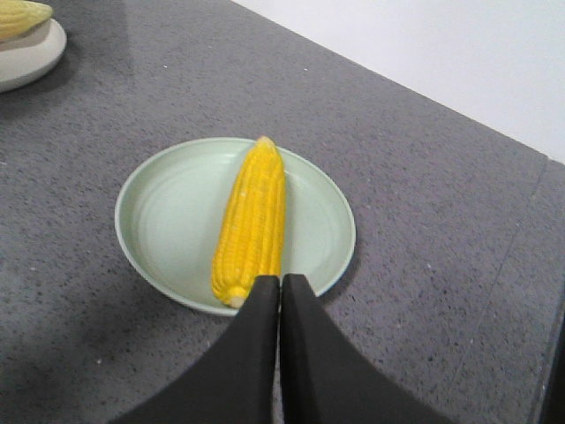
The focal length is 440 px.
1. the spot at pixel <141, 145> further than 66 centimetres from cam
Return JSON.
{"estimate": false}
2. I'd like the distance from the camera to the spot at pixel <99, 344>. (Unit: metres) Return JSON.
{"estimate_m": 0.277}
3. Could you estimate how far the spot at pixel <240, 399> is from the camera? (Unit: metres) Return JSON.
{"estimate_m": 0.066}
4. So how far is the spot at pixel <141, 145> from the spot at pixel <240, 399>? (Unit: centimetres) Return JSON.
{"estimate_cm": 38.0}
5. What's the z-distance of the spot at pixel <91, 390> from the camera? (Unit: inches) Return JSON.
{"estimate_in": 10.2}
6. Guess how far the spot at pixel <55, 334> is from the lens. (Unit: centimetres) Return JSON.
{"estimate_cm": 27.8}
